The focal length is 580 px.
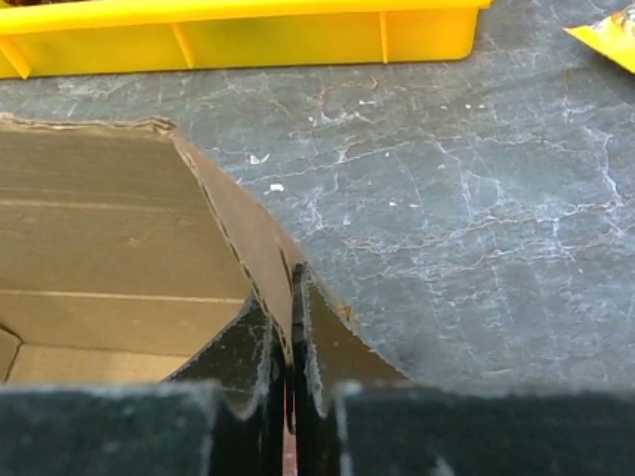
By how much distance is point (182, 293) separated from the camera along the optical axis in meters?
0.20

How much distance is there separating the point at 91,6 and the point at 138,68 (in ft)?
0.19

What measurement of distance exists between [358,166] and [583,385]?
0.15 meters

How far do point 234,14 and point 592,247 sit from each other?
0.22 m

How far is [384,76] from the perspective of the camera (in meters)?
0.35

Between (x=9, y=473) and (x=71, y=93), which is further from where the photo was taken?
(x=71, y=93)

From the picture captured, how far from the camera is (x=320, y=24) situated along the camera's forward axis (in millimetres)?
323

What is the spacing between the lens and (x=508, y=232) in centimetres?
28.2

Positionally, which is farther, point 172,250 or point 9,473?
point 172,250

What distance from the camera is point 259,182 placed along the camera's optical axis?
0.32 meters

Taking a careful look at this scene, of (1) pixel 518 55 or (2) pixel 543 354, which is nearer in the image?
(2) pixel 543 354

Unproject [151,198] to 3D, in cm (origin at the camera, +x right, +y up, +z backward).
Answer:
(-4.2, 1.0, -14.4)

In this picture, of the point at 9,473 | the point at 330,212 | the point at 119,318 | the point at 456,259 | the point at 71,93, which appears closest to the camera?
the point at 9,473

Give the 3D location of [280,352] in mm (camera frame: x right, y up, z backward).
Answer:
(-6, -19, -96)

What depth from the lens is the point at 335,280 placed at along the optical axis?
28.3cm

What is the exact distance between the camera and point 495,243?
11.01 inches

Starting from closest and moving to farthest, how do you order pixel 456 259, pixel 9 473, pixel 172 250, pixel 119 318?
pixel 9 473 → pixel 172 250 → pixel 119 318 → pixel 456 259

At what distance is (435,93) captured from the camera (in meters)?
0.34

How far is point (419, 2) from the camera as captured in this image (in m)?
0.29

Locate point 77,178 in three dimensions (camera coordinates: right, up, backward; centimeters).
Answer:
(-5.8, 1.4, -13.7)

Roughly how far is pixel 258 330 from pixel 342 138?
0.783 ft

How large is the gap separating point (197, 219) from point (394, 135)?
0.631 feet

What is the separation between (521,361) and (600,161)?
4.56 inches
